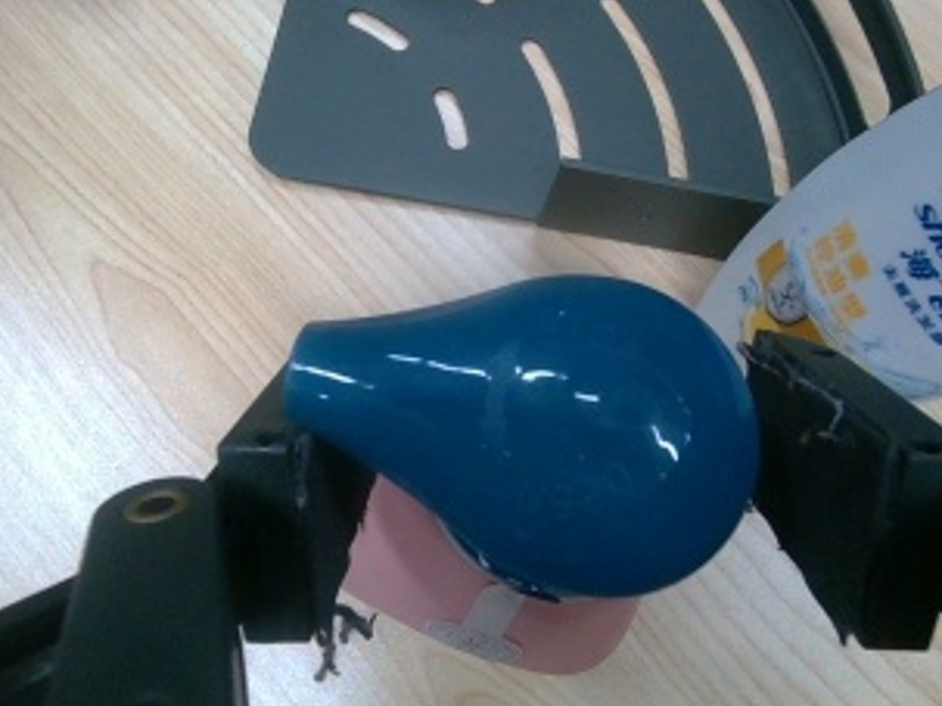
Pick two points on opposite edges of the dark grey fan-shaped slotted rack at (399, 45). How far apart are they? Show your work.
Actual span ≈ 22.2 cm
Edge pixels: (256, 116), (862, 116)
Span in the image = 862 - 256 = 606 px
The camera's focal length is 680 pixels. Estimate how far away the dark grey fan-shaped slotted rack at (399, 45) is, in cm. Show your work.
Depth = focal length * actual span / span in the image = 680 * 22.2 / 606 = 24.9 cm
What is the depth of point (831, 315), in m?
0.154
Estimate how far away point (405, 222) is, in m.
0.229
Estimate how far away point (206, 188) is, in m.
0.224
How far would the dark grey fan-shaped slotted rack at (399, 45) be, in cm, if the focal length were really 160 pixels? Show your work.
Depth = focal length * actual span / span in the image = 160 * 22.2 / 606 = 5.9 cm
